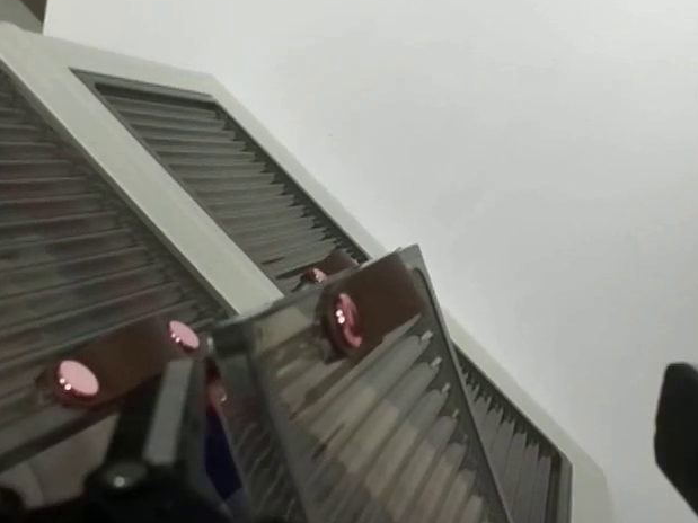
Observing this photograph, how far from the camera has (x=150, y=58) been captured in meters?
0.753

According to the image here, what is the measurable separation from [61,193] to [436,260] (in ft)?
1.264

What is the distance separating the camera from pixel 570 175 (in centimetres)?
65.4

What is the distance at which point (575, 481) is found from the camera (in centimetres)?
60.1

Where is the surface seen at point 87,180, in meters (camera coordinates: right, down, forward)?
(-0.126, -0.039, 0.390)

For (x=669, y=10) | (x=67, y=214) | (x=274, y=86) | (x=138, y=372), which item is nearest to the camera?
(x=138, y=372)

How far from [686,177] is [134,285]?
1.461 feet

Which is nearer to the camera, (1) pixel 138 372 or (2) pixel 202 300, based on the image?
(1) pixel 138 372

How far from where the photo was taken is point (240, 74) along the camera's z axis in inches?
28.66

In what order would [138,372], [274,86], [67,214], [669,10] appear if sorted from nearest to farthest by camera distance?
[138,372] → [67,214] → [669,10] → [274,86]

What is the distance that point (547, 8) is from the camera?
0.647 m

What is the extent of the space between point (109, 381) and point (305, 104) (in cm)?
48.0

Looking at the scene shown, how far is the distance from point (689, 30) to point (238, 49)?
0.354m

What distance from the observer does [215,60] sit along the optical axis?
28.87 inches

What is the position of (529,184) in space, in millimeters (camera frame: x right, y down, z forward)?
(139, -59, 663)

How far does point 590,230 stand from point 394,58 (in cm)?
20.7

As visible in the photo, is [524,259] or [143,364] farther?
[524,259]

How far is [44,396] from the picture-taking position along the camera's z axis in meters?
0.247

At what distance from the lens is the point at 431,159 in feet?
2.245

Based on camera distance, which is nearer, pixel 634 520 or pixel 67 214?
pixel 67 214

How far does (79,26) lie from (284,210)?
0.333 meters

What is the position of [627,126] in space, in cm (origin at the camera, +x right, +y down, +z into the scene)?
(20.4, -9.9, 63.8)

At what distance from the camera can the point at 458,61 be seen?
671 mm
